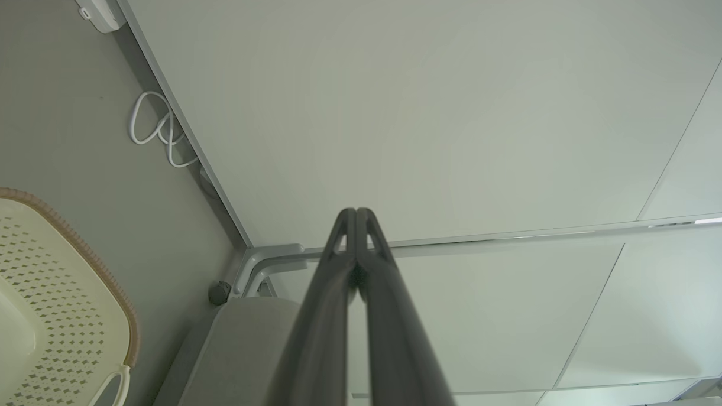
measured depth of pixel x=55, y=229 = 32.0 centimetres.
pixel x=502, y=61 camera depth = 56.7 centimetres.
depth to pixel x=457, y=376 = 137.5 centimetres.
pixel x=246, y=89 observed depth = 61.8 centimetres.
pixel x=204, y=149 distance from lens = 71.0 centimetres.
